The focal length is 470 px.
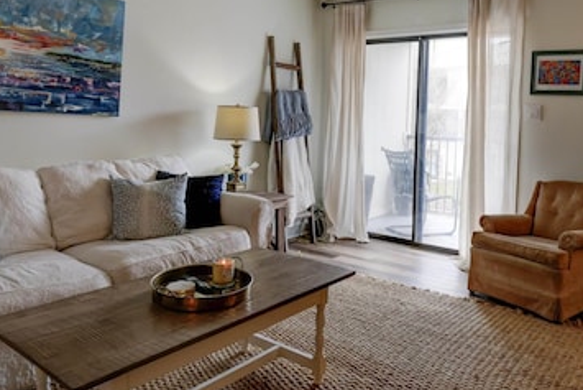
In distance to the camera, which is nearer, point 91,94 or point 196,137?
point 91,94

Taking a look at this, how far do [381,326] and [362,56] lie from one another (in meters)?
2.78

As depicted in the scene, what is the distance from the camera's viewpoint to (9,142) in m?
3.00

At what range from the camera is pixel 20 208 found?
9.06 feet

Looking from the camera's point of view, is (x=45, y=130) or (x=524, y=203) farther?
(x=524, y=203)

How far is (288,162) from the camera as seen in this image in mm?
4649

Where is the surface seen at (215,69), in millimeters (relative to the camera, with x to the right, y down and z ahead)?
(-633, -1083, 4030)

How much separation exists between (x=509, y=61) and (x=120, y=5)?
307 centimetres

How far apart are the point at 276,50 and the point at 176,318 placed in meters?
3.33

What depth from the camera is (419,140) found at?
179 inches

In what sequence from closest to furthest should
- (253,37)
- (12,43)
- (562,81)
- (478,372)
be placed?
(478,372) < (12,43) < (562,81) < (253,37)

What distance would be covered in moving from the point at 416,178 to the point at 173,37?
103 inches

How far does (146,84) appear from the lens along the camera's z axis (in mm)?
3589

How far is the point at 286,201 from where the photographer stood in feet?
13.0

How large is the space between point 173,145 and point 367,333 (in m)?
2.09

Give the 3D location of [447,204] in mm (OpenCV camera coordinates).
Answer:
(1589, 91, 4651)

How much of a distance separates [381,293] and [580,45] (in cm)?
250

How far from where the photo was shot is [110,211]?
3069 millimetres

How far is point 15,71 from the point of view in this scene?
2.92m

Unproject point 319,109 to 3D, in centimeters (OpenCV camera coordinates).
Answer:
(32, -94, 506)

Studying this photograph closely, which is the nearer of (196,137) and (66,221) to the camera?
(66,221)

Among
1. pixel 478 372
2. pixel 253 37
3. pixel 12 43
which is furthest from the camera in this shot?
pixel 253 37

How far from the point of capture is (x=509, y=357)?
2539 millimetres
